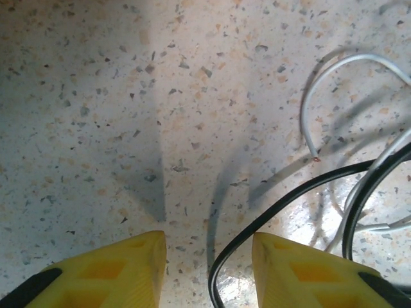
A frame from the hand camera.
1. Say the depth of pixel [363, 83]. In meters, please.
0.093 m
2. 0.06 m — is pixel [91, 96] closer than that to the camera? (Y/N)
N
